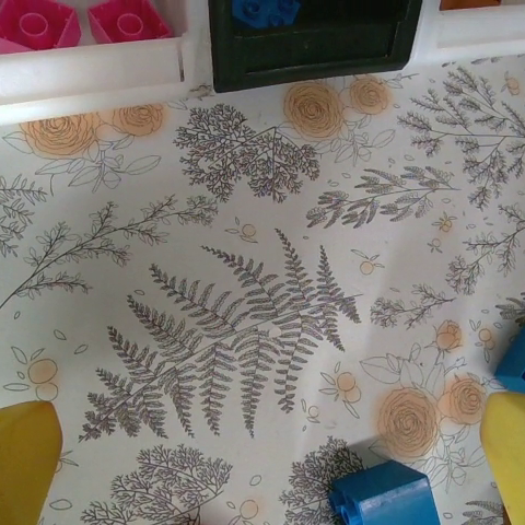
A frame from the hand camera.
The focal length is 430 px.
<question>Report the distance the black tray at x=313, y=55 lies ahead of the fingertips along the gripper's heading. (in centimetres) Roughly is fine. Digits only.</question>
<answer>19</answer>
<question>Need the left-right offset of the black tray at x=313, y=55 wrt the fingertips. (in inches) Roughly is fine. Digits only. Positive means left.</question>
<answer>-1</answer>
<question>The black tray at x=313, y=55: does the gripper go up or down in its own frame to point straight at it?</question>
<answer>up</answer>
